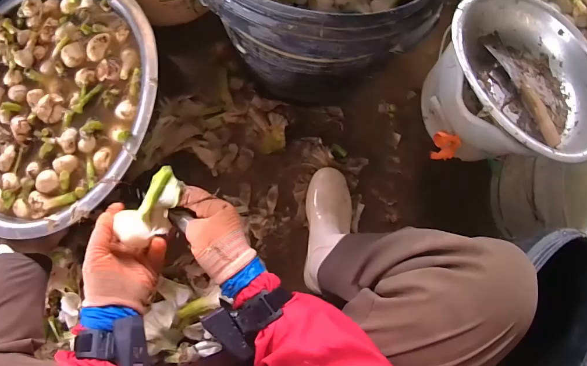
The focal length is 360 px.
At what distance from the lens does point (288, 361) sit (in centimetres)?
34.0

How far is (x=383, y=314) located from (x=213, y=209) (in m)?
0.22

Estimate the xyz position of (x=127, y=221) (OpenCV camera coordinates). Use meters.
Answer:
(-0.193, 0.048, 0.387)

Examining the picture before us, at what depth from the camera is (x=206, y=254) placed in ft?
1.23

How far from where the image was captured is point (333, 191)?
66.7cm

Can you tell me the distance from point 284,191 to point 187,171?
7.80 inches

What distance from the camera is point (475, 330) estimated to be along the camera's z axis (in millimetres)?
271

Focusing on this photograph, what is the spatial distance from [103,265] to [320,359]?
0.26 meters

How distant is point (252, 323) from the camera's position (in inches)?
14.60

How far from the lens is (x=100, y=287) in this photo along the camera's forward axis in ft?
1.15

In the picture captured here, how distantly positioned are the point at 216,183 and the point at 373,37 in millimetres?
440

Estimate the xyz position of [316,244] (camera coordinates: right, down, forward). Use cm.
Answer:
(4.4, 10.6, 62.4)

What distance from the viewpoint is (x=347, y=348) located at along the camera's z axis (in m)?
0.32

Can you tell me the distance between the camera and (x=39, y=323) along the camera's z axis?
450 millimetres

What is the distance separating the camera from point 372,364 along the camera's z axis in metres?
0.31

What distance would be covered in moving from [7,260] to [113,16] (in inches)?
19.80

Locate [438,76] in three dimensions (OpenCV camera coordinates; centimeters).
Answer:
(29.0, -18.7, 62.5)
